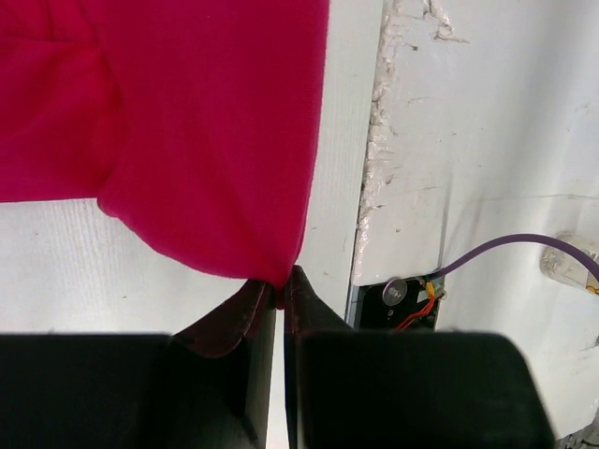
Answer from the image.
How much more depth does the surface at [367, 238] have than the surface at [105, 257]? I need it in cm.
8.3

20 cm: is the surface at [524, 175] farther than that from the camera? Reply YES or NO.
YES

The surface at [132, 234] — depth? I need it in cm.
25.6

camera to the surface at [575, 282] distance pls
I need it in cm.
45.1

